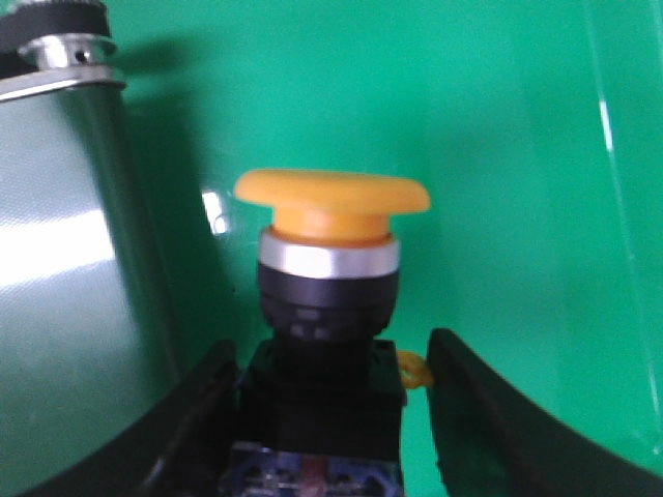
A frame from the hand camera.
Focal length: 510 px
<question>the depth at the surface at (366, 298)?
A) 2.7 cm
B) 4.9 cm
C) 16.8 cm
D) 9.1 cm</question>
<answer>D</answer>
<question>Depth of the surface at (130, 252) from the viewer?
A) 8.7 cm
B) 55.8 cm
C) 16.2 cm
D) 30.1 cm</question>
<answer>C</answer>
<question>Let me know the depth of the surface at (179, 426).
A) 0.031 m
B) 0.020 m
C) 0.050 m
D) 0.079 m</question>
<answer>D</answer>
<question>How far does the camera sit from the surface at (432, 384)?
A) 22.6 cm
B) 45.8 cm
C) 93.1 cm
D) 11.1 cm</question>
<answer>D</answer>
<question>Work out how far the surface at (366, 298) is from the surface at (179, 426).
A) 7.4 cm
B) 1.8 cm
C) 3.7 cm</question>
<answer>C</answer>
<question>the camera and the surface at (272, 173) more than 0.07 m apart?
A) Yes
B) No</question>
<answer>A</answer>
